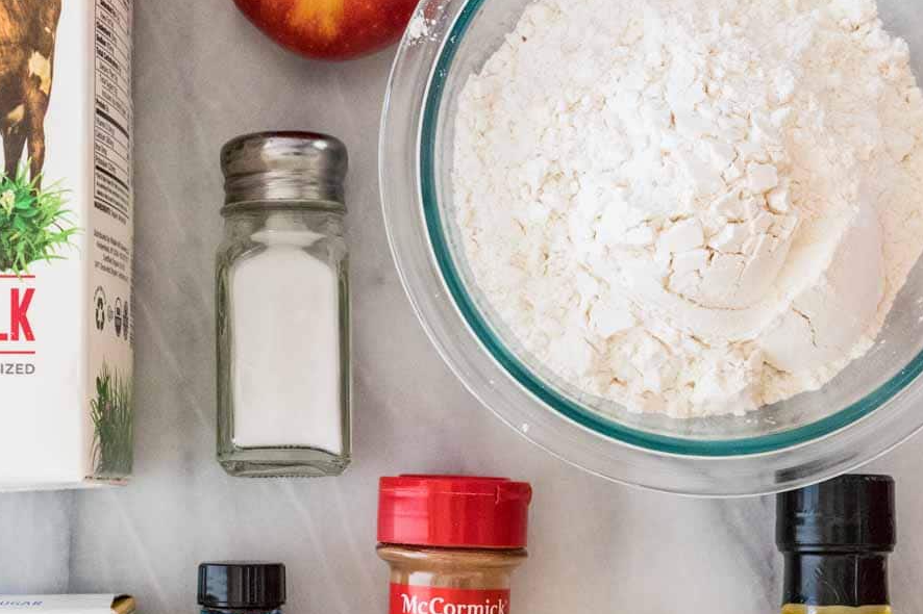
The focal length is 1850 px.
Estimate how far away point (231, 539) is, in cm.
52.5
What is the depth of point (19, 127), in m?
0.457
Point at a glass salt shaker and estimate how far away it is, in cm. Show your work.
Location: (284, 309)
Opposite edges: (280, 474), (284, 132)
Apparent size = sqrt((284 - 280)^2 + (474 - 132)^2) = 342 px
Real size ≈ 9.2 cm
Depth = focal length * real size / apparent size = 1850 * 9.2 / 342 = 49.8 cm
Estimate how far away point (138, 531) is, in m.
0.524
